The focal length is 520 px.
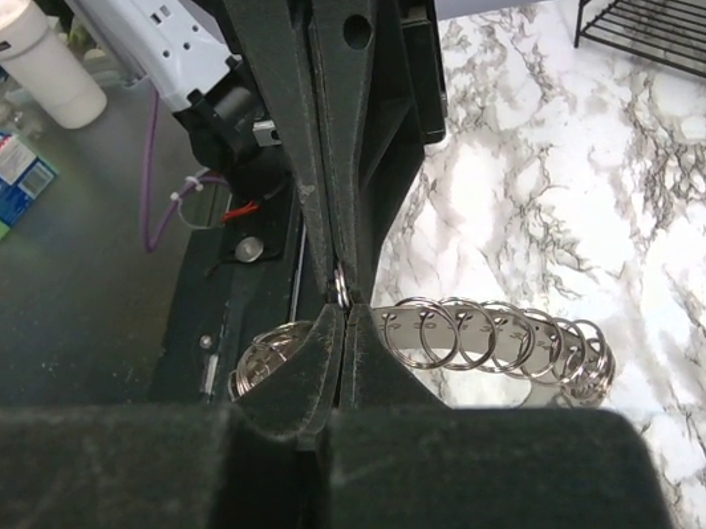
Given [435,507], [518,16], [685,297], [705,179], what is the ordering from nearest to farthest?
[435,507] < [685,297] < [705,179] < [518,16]

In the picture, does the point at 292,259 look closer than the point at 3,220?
Yes

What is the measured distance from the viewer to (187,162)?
2.101 ft

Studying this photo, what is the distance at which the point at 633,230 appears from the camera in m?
0.437

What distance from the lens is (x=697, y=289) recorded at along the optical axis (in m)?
0.396

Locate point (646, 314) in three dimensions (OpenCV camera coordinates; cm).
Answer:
(22.9, 3.9, 39.7)

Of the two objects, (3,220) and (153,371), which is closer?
(153,371)

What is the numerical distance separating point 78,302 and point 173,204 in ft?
0.473

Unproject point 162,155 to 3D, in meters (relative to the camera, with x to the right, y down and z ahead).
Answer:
(-0.240, -0.138, 0.660)

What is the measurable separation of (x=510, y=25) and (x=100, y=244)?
1.816 feet

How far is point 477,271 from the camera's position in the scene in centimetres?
45.8

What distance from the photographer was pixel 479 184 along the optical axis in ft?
1.660

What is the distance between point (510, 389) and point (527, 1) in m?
0.518

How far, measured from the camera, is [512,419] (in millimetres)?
33

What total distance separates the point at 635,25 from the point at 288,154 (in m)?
0.580

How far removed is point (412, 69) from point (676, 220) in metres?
0.356

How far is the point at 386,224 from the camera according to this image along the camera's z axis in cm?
18.3

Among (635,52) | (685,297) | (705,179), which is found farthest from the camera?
(635,52)

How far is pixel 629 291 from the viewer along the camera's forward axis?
41.1cm

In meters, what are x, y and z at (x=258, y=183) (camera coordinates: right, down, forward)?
(-0.098, -0.084, 0.541)

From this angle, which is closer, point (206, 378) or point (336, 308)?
point (336, 308)

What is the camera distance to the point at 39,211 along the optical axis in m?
0.665

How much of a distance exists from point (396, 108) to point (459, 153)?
37.1 centimetres
